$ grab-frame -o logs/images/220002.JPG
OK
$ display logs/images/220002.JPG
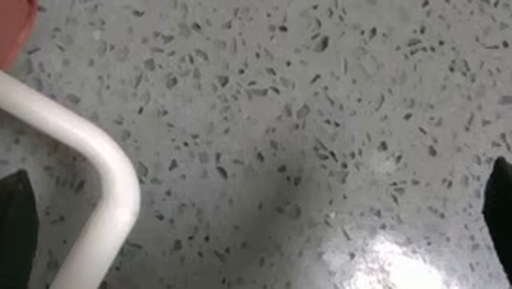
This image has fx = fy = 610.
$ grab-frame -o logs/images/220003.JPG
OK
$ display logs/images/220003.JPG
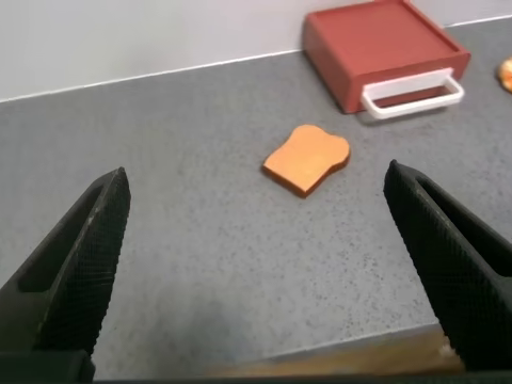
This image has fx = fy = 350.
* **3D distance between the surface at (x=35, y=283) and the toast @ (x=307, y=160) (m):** 0.454
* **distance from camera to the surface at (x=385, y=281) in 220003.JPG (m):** 0.417
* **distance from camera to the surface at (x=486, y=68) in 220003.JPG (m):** 0.654
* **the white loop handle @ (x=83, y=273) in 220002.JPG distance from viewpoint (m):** 0.126
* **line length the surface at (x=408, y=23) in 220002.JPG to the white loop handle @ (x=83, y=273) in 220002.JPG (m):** 0.125
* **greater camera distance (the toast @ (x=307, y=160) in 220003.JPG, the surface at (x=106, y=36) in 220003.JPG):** surface at (x=106, y=36) in 220003.JPG
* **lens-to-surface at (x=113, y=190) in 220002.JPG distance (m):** 0.129
